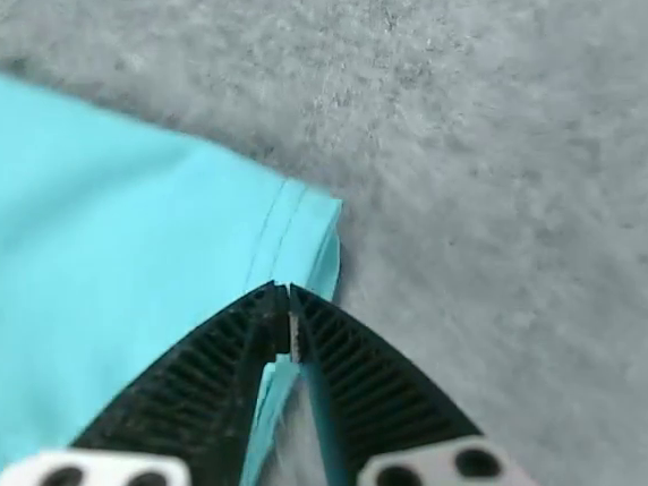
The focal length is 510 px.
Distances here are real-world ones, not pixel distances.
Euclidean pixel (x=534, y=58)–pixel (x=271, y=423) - 18 centimetres.
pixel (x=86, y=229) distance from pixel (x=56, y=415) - 6 centimetres.
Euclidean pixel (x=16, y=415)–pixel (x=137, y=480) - 13 centimetres.
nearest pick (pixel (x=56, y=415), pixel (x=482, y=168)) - Pixel (x=56, y=415).
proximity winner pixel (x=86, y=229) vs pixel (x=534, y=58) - Pixel (x=86, y=229).
